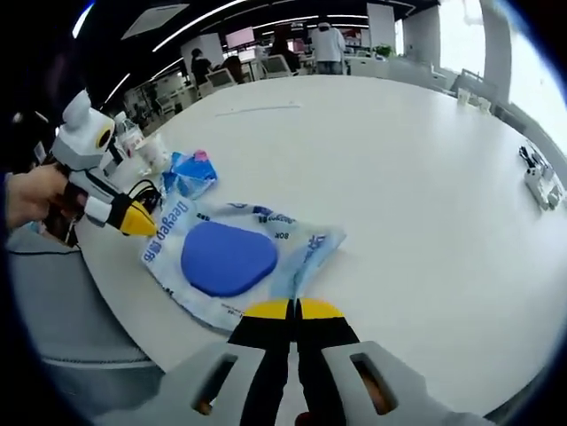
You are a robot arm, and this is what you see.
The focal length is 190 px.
**Along the viewing direction, how far away is point (429, 280)? Answer in cm. No need to be exact. Just the number.**
13

**I'm trying to tell which is farther from the camera, point (362, 338) or point (242, 69).**
point (242, 69)

**If I'm looking through this camera, how far away is point (353, 150)? Answer in cm. No need to be exact. Just the number.**
27

**Farther one, point (435, 154) or point (181, 257)?**
point (435, 154)

**Distance between point (242, 69) and point (429, 280) please
Answer in cm. No need to be exact. Just the number.**
353

**Is point (190, 105) in excess of 800 cm from the lens?**
no

